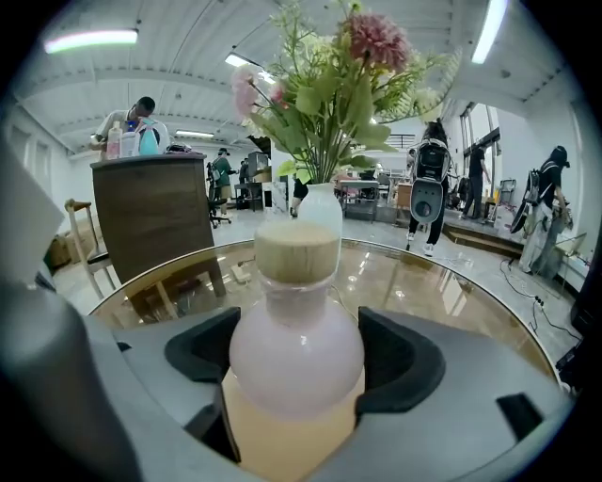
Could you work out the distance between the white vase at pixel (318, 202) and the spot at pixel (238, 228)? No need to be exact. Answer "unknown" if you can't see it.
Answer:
roughly 2.3 metres
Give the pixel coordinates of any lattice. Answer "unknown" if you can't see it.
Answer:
unknown
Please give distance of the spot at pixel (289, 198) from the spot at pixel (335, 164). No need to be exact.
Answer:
roughly 3.6 metres
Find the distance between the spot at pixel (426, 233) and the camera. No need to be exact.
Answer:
roughly 1.9 metres
